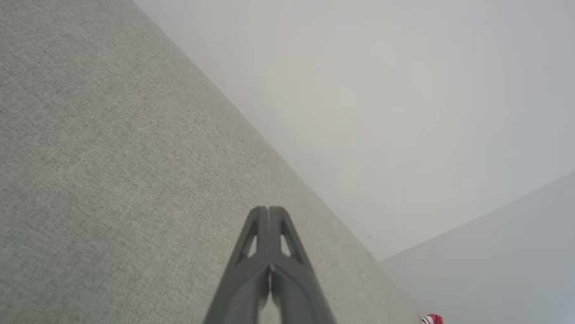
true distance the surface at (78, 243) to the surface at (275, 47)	49.8cm
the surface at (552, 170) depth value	66.2cm
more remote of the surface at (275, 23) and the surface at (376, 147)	The surface at (376, 147)
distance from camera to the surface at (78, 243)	16.2cm
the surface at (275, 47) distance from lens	57.9cm
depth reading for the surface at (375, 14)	53.6cm
